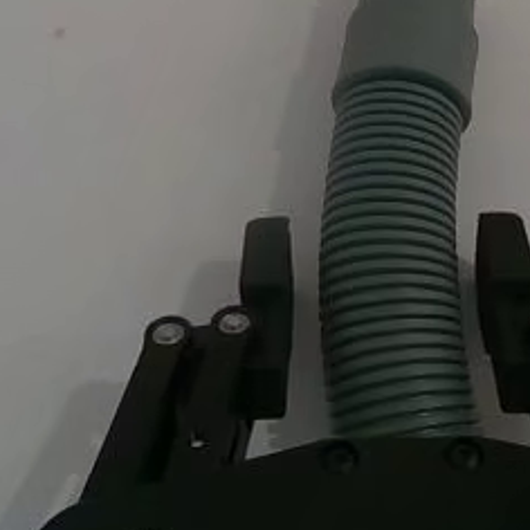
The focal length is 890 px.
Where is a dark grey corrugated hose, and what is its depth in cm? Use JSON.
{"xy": [389, 297], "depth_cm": 12.9}
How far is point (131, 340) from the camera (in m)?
0.150
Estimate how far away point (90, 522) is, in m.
0.088
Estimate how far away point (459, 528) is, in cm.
8.5
